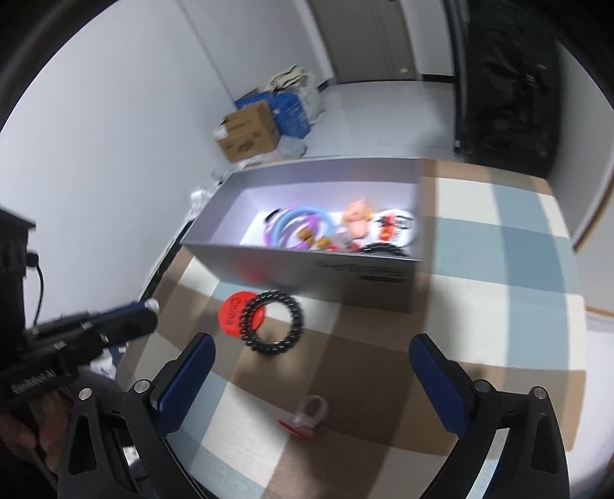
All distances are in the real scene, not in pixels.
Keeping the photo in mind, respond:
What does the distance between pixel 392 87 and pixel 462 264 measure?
2184 mm

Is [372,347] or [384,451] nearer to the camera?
[384,451]

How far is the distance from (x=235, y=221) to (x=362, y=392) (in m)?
0.20

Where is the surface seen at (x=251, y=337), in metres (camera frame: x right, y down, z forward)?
(-0.048, 0.055, 0.173)

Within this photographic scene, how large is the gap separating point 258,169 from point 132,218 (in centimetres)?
89.8

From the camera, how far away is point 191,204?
39.29 inches

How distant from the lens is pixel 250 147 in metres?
1.02

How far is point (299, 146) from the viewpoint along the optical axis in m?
1.12

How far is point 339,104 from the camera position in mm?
1537

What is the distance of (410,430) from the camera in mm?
111

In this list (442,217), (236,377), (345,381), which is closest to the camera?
(345,381)

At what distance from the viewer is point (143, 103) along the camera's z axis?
628mm

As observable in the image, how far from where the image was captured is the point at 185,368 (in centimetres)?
7.4

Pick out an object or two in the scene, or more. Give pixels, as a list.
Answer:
- ring (309, 417)

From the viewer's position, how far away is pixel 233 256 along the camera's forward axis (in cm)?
16.7

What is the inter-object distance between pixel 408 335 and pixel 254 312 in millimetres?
120

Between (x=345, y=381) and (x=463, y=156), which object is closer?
(x=345, y=381)

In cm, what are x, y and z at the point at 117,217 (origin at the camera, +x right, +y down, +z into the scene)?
(-79.1, -19.7, 69.7)
